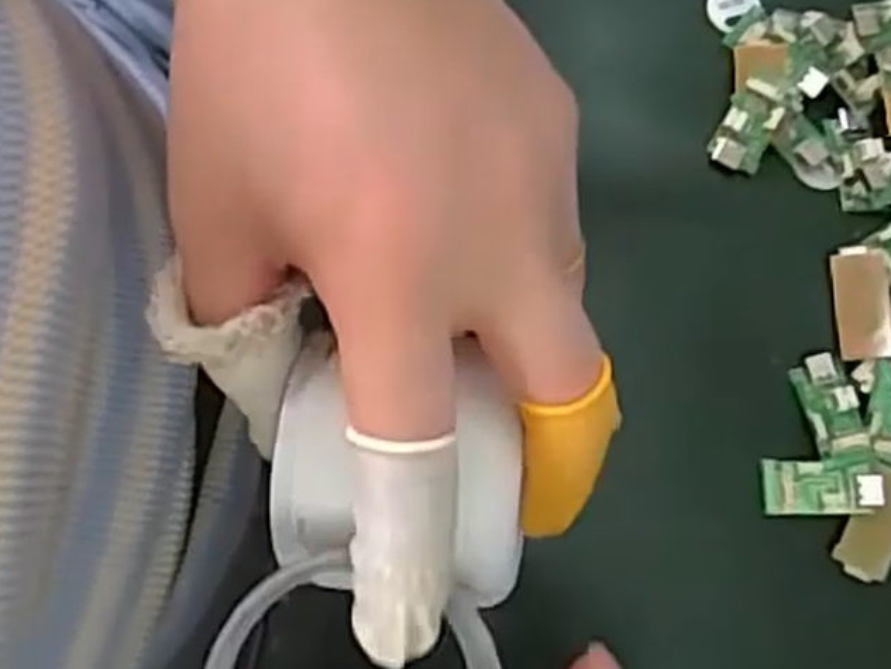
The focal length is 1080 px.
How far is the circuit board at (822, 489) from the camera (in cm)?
31.1
